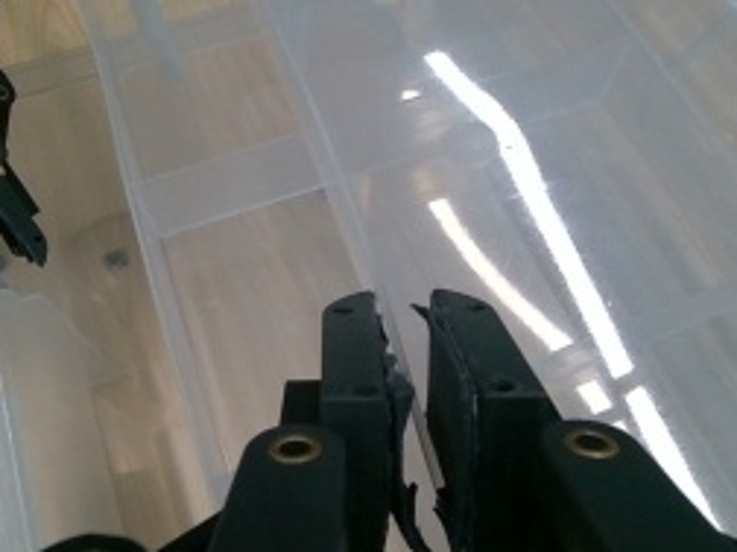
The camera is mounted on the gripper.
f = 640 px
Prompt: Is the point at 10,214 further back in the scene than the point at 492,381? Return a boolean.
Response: true

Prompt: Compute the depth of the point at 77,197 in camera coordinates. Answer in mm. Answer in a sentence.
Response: The depth of the point at 77,197 is 349 mm.

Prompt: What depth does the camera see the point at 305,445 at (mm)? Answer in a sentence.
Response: In camera coordinates, the point at 305,445 has a depth of 70 mm.

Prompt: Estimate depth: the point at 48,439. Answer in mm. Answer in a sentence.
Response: Seen from the camera, the point at 48,439 lies at a depth of 288 mm.

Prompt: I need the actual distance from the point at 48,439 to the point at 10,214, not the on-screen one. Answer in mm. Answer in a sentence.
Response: Taking depth into account, the point at 48,439 and the point at 10,214 are 109 mm apart.

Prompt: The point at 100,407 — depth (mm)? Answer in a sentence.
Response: The point at 100,407 has a depth from the camera of 297 mm.

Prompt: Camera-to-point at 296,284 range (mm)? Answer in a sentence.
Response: The point at 296,284 sits 324 mm from the camera.

